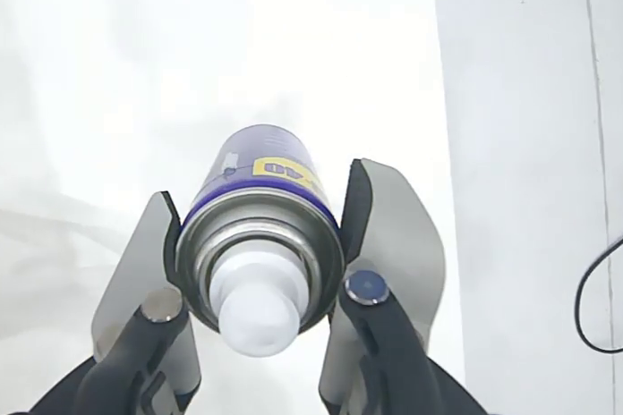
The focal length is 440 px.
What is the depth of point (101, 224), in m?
0.25
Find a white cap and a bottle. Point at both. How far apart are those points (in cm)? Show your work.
White cap: at (243, 309), depth ≈ 7.6 cm
Bottle: at (260, 263), depth ≈ 8.4 cm
Gap in the image plane ≈ 0.7 cm
Depth gap = 8.4 - 7.6 = 0.8 cm
Total distance = sqrt(gap in the image plane^2 + depth gap^2) = sqrt(0.7^2 + 0.8^2) = 1.1 cm
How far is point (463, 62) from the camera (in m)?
0.78
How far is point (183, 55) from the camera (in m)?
0.23
